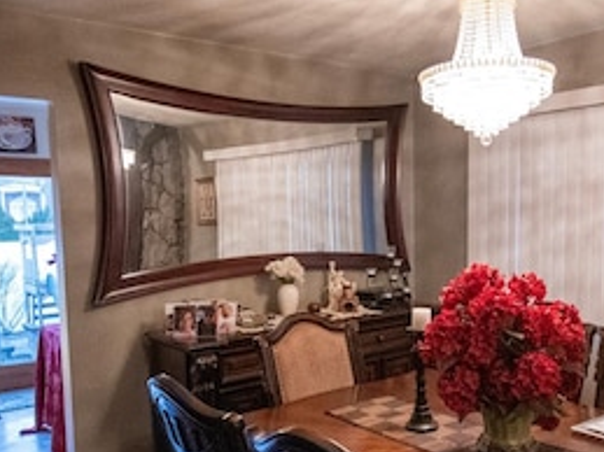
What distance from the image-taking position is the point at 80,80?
10.8 feet

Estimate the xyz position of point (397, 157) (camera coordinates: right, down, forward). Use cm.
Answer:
(65, -43, 435)

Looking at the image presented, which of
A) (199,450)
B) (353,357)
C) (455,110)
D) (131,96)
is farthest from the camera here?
(131,96)

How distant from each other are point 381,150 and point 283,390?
216cm

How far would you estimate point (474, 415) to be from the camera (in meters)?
2.22

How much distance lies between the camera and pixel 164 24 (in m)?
3.35

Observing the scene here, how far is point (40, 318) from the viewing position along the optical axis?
6.34 meters

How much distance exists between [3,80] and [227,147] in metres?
1.08

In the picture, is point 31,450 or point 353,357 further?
point 31,450

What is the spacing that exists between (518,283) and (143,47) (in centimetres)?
239

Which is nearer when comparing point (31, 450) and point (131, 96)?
point (131, 96)

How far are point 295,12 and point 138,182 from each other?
3.67ft

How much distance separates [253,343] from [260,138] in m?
1.22

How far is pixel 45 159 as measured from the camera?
628 cm

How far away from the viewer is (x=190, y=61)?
142 inches

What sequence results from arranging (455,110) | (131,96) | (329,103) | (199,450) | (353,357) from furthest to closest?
(329,103)
(131,96)
(353,357)
(455,110)
(199,450)

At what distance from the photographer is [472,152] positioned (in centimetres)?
406

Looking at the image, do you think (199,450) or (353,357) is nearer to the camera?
(199,450)

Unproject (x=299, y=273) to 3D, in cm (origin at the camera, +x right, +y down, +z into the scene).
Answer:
(1, 29, 382)

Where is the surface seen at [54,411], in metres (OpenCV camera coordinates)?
(-1.51, 1.18, 4.29)

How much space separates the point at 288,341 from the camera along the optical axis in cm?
268

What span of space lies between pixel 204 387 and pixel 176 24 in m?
1.72

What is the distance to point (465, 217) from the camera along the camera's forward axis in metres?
4.16
